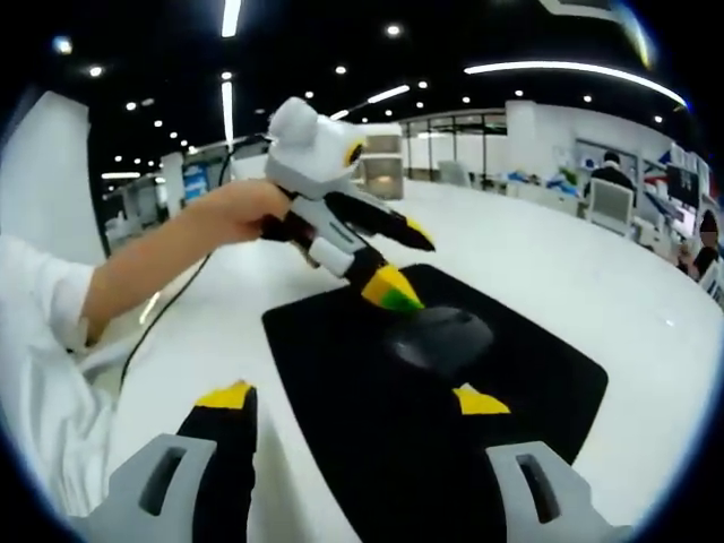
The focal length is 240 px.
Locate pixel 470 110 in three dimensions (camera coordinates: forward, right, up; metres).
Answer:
(4.206, 2.732, 4.087)

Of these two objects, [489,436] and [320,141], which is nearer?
[489,436]

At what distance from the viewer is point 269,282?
11.04 inches

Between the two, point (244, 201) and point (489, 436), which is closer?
point (489, 436)

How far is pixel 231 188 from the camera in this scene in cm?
17.8

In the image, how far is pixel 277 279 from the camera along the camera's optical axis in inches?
11.25

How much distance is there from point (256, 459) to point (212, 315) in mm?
174

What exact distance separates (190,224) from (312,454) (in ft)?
0.724

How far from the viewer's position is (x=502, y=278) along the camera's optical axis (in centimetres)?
24.7

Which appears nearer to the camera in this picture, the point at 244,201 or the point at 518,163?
the point at 244,201

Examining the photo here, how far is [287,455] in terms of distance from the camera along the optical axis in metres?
0.101

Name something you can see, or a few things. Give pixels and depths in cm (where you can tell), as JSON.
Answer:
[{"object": "long white desk", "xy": [588, 272]}, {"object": "dark grey mouse", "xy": [441, 337], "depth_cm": 13.5}, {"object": "white sleeve", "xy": [45, 339]}]

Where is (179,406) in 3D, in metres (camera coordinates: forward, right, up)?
(0.120, -0.128, -0.092)

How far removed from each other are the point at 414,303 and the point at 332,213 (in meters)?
0.096

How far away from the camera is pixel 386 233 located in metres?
0.249

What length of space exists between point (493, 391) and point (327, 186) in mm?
193

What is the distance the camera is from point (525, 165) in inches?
140.60

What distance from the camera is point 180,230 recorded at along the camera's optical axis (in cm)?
18.8
